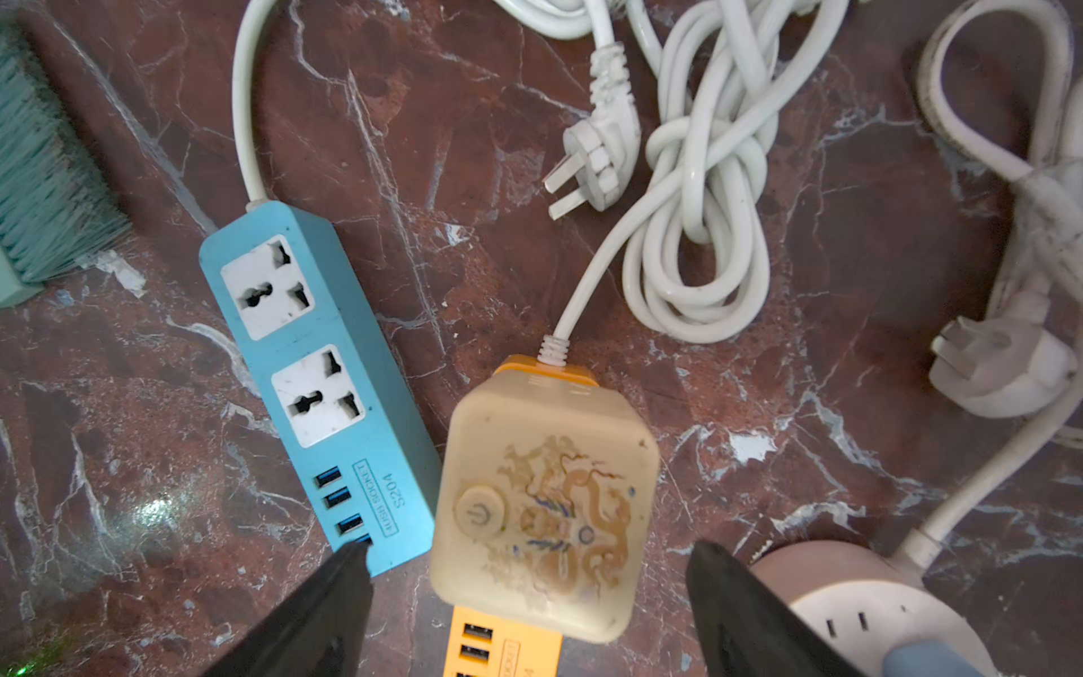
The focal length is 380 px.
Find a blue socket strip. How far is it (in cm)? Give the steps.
Location: (316, 374)
Endpoints: (250, 212), (412, 558)
Size in the image = √((412 - 250)² + (558 - 212)²) = 382 px
True size ≈ 15.8 cm
Distance from the camera = focal length × true size / size in the image = 380 × 15.8 / 382 = 15.7 cm
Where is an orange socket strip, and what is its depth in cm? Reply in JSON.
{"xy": [503, 644], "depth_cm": 16.7}
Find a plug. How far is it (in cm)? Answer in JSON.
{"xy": [545, 515], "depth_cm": 9.9}
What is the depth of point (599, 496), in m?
0.097
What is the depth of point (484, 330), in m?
0.191
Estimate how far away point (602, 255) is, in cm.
16.4
